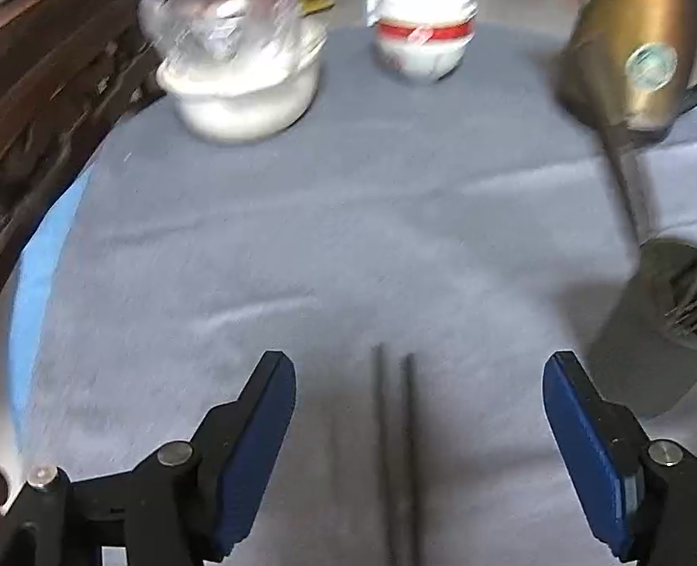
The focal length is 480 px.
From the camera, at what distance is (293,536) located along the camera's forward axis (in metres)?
0.244

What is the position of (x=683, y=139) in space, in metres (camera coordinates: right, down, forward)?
(0.400, -0.168, 0.450)

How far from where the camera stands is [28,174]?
0.425 m

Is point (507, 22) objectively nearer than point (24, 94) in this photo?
No

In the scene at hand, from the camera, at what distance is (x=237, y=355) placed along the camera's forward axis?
0.327 metres

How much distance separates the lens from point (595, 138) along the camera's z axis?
1.509 feet

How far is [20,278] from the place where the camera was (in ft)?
1.248

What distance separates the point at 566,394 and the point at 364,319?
0.245 m

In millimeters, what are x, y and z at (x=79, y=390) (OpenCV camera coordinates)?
(-204, 84, 311)

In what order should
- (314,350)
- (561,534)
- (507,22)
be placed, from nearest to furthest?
(561,534) < (314,350) < (507,22)

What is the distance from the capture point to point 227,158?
47.2 centimetres

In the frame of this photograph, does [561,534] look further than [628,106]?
No

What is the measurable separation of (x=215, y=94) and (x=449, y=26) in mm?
266

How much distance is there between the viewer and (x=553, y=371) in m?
0.107

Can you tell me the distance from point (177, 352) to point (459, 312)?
0.206 metres

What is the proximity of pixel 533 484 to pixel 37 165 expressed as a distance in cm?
55.7

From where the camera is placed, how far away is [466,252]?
1.212 feet

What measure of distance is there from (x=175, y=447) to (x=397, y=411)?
22.4 centimetres

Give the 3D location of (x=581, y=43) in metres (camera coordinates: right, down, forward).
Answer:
(0.247, -0.257, 0.421)

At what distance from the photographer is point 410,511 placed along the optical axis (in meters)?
0.250

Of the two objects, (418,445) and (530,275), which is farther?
(530,275)

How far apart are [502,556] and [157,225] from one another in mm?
380

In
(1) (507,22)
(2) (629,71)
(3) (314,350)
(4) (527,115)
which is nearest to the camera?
(3) (314,350)
